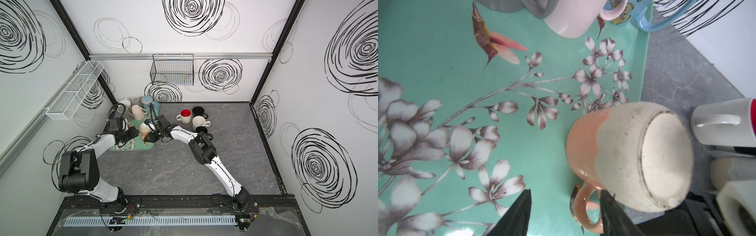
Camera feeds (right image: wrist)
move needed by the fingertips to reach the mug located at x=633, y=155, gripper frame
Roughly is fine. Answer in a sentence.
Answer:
In gripper coordinates, the offset from the fingertips to the mug located at x=633, y=155 is 5 cm right, 3 cm up and 1 cm forward.
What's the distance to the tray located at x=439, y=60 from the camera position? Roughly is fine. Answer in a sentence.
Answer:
The z-distance from the camera to the tray located at x=439, y=60 is 13 cm.
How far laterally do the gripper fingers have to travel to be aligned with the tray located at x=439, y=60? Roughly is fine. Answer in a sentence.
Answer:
For the fingers to line up with the tray located at x=439, y=60, the hand should shift 12 cm left.
